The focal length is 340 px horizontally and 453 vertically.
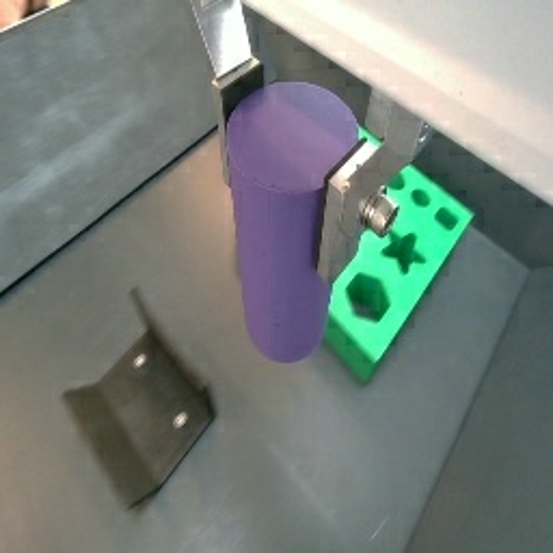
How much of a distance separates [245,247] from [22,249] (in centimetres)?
44.5

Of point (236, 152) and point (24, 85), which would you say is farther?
point (24, 85)

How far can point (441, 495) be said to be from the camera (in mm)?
339

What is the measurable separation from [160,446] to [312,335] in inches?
9.99

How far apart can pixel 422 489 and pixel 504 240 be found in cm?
30.4

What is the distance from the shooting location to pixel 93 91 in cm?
48.9

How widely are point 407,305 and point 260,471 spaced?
216 mm

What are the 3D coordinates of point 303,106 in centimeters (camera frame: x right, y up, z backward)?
(1.3, 4.8, -12.8)

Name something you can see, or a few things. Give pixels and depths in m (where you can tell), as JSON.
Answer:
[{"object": "smooth purple upright cylinder", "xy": [288, 217], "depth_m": 0.118}, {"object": "bright green holed board", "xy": [400, 271]}]

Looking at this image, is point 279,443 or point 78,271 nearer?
point 279,443

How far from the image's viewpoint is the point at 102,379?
38.8 centimetres

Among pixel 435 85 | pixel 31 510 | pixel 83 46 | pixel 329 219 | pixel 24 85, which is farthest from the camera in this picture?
pixel 83 46

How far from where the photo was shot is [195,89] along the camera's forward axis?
57.0 cm

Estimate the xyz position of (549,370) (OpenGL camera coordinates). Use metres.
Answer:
(0.300, -0.076, -0.359)

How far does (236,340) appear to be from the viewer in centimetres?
42.1

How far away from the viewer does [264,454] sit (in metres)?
0.364

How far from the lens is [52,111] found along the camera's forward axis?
1.521ft

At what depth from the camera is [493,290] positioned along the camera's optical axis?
461 millimetres
